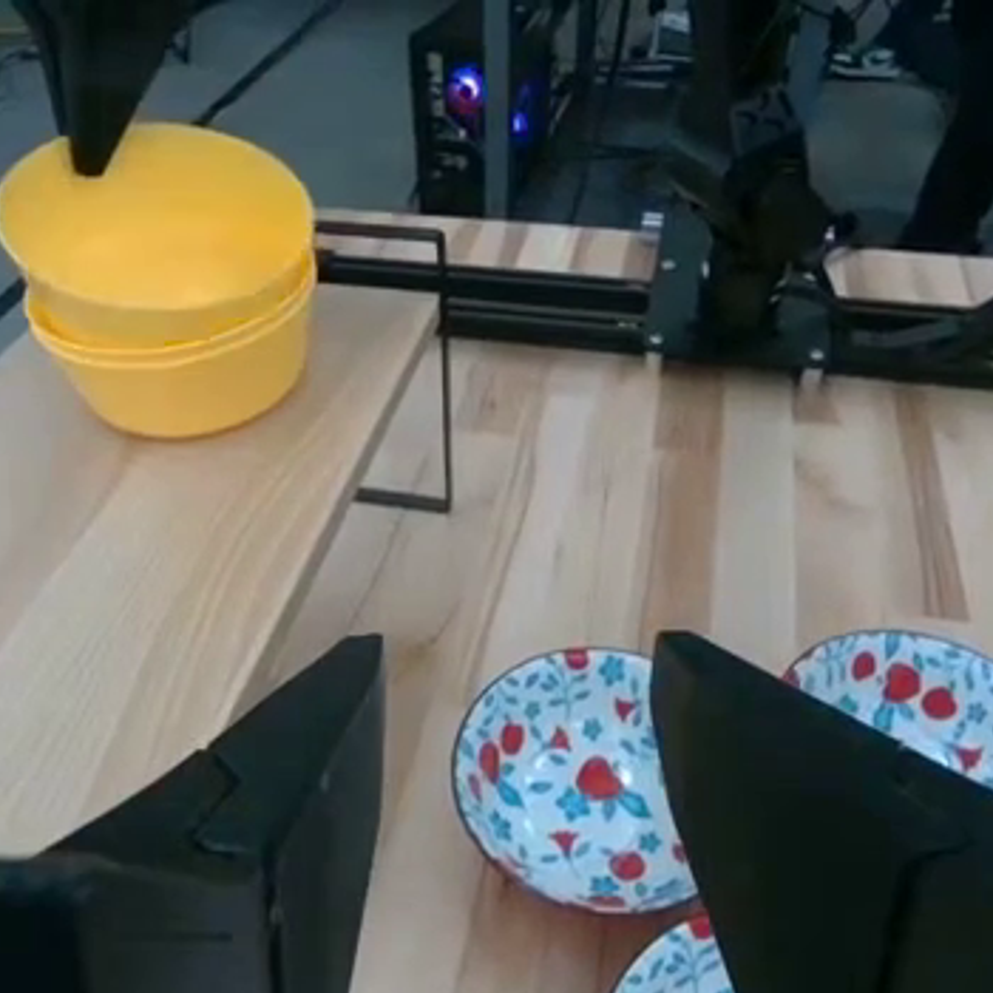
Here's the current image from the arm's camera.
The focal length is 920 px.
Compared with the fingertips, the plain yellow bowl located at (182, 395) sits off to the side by 0.113 metres left.
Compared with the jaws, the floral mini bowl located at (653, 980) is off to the right.
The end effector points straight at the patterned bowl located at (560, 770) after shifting 0.042 metres right and 0.191 metres down.
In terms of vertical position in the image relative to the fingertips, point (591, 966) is further down.
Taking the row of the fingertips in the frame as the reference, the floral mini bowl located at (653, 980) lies below it.
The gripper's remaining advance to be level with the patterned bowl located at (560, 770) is 0.253 metres.
